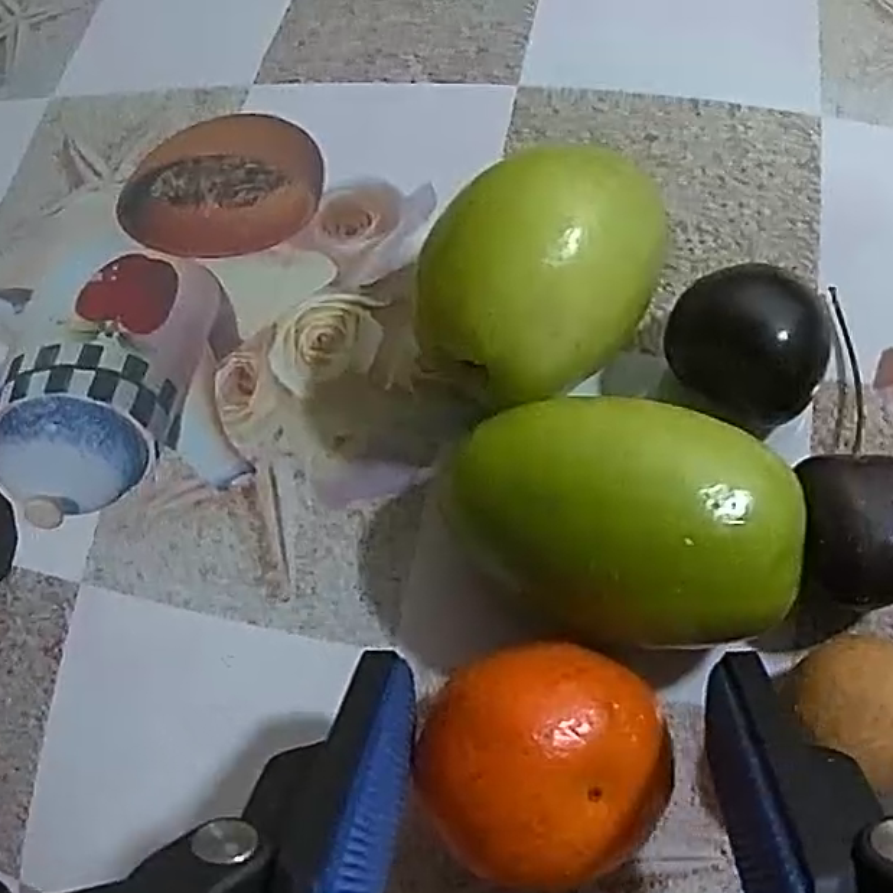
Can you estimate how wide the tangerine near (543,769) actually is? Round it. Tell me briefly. About 4 centimetres across.
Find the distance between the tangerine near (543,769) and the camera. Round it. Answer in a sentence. I'd estimate 11 centimetres.
